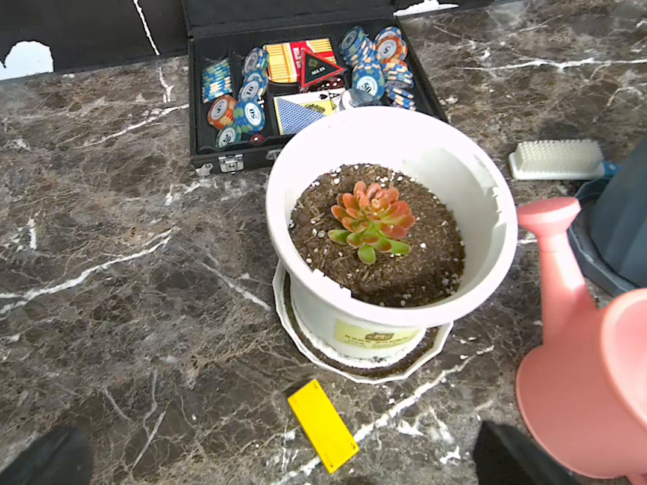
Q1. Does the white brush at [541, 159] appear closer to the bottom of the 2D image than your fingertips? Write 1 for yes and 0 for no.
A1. 0.

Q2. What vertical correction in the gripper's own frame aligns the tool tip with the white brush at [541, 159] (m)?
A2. For the arm to point straight at the white brush at [541, 159], its up/down shift in the tool frame is 0.059 meters down.

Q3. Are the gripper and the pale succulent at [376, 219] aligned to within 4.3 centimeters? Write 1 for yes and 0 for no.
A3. 0

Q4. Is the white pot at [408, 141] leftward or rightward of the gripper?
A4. I'd say right.

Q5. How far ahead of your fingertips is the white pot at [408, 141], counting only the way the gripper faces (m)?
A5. About 0.250 meters along the axis.

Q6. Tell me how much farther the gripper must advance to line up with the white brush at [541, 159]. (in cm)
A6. 34.6 centimeters along the approach axis.

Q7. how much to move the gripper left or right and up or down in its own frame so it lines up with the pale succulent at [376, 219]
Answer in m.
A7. Move the gripper 0.071 meters right and 0.050 meters down.

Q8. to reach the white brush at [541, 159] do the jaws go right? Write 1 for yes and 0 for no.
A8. 1

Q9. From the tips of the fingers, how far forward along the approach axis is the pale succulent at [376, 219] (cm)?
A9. It's 20.1 centimeters.

